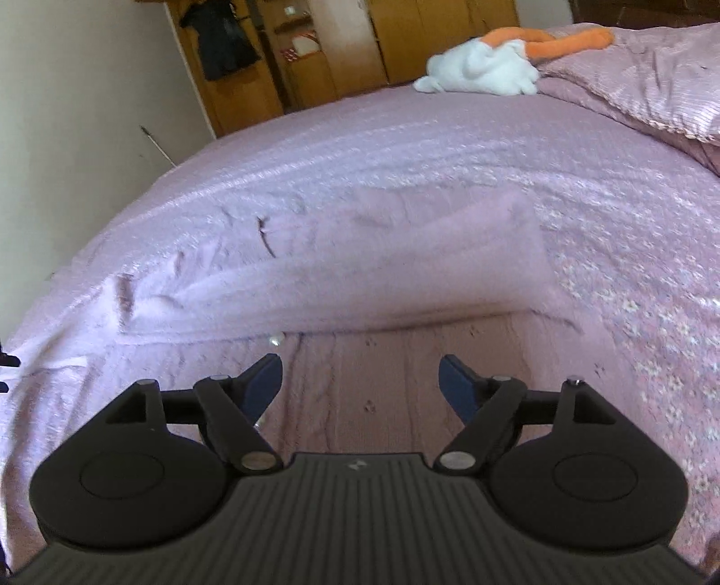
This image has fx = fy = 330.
Does the point at (421, 444) sit beyond the 70 mm mark from the camera? yep
Tell me the distance between the camera and the point at (481, 142). Report lengths in mm. 498 mm
Which one is farther, camera-wise: the point at (314, 79) or the point at (215, 150)? the point at (314, 79)
So how far away from us is the point at (177, 186) in this picture, in mm? 839 mm
Depth reading at the point at (101, 236), in mm? 734 mm
How far off is the point at (398, 210) from whoever took this picture, in mm? 369 mm
Can you estimate how far the point at (101, 236) is from the point at (421, 444), in mm? 969 mm
